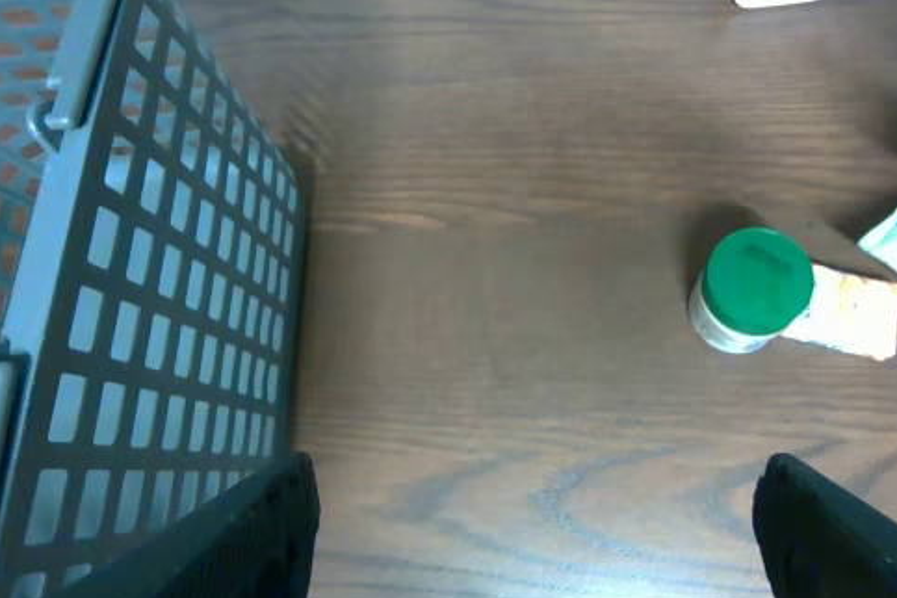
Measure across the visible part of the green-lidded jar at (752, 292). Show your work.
Actual size: about 6.2 cm
Edge pixels: (713, 253), (786, 326)
Apparent size = sqrt((786 - 713)^2 + (326 - 253)^2) = 103 px
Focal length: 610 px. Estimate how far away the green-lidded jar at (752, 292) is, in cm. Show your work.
Depth = focal length * actual size / apparent size = 610 * 6.2 / 103 = 36.7 cm
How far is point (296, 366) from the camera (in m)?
0.47
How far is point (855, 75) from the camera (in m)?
0.50
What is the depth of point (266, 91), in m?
0.56
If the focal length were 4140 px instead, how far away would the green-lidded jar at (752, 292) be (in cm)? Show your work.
Depth = focal length * actual size / apparent size = 4140 * 6.2 / 103 = 249.2 cm
